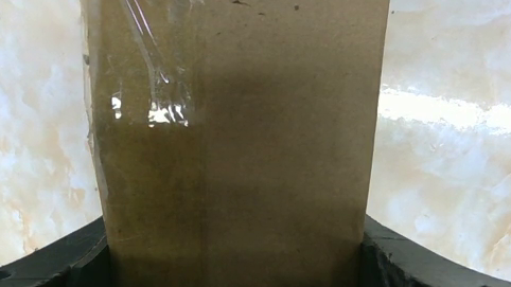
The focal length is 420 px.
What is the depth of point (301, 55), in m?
0.082
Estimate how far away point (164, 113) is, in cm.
8.5
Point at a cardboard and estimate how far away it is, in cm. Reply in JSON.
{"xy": [234, 67], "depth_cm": 8.3}
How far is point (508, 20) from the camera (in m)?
0.166
